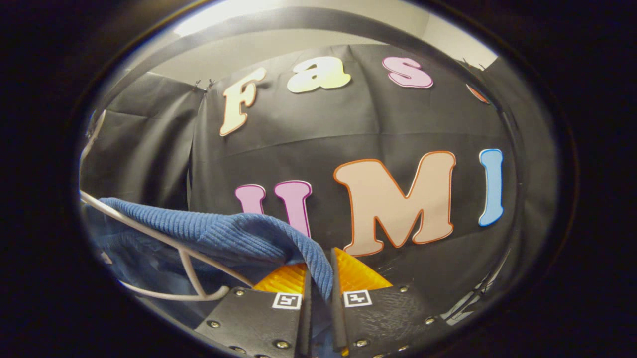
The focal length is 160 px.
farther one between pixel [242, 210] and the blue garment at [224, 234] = pixel [242, 210]
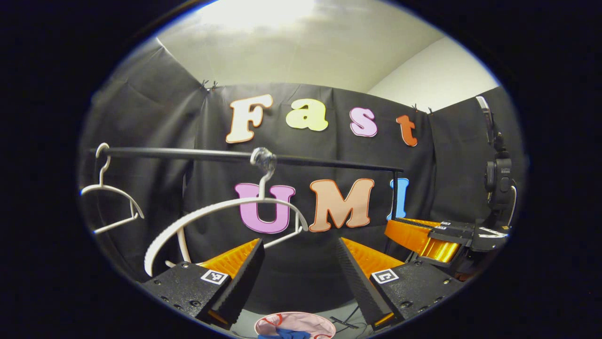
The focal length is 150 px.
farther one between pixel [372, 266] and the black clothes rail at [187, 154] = the black clothes rail at [187, 154]
